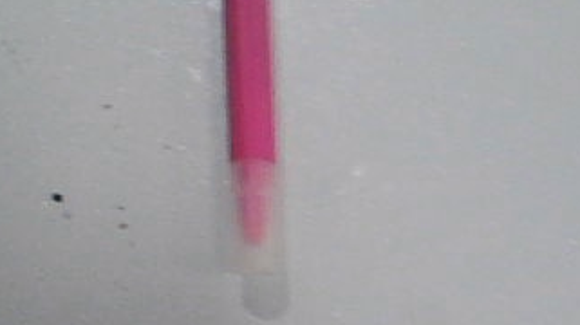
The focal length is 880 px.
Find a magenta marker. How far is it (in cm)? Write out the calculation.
Position in the image: (253, 156)
Opposite edges: (226, 80), (273, 77)
Apparent size = sqrt((273 - 226)^2 + (80 - 77)^2) = 47 px
Actual size: about 1.6 cm
Distance from the camera = focal length * actual size / apparent size = 880 * 1.6 / 47 = 30.0 cm
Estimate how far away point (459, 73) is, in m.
0.302
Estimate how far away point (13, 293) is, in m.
0.284
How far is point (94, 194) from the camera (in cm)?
29.1
